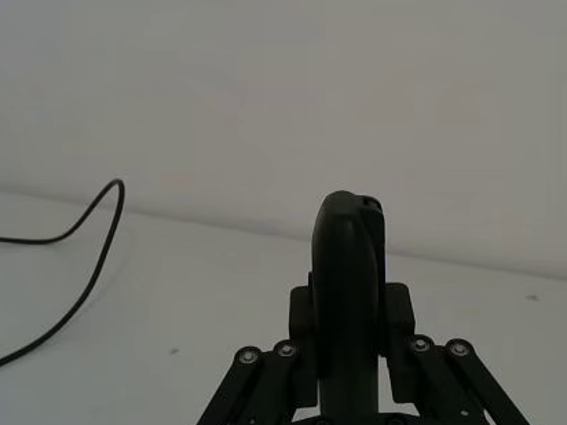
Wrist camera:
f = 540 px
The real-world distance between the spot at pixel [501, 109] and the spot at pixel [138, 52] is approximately 33 cm.
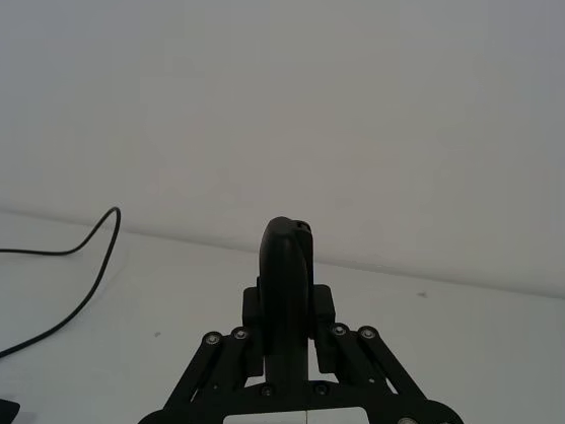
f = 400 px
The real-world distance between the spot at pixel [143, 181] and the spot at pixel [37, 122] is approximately 17 cm.
